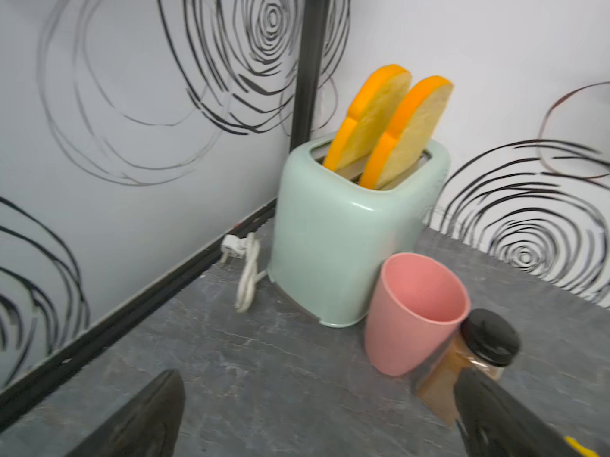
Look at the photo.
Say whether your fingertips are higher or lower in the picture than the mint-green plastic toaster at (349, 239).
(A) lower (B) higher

A

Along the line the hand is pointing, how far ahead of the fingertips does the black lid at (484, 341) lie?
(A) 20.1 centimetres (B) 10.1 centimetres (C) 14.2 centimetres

B

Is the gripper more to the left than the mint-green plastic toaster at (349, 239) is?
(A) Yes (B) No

A

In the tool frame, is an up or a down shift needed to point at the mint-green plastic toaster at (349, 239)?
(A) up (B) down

B

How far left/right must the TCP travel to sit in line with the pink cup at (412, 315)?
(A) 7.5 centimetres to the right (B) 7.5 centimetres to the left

A

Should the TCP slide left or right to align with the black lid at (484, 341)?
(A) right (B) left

A

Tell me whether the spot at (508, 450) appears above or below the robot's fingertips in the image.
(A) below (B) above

A

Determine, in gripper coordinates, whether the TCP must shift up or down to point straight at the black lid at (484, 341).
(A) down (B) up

A

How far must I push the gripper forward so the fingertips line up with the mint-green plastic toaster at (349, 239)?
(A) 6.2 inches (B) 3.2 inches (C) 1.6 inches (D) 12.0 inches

A

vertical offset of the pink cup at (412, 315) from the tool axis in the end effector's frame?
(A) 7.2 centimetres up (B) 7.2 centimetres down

B

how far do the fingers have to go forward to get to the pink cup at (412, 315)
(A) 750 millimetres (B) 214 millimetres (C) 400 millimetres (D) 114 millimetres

D

